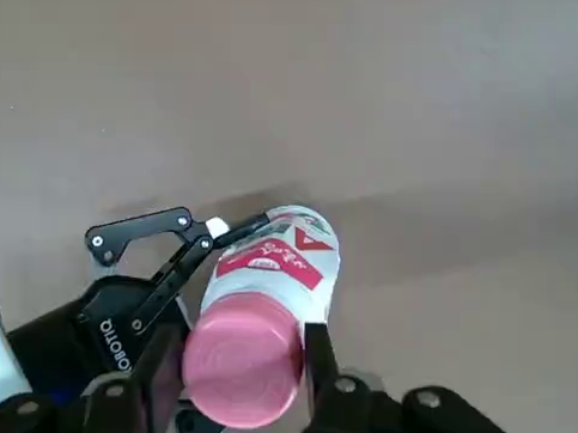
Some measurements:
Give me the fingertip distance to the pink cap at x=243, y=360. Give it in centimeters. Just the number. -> 1.4
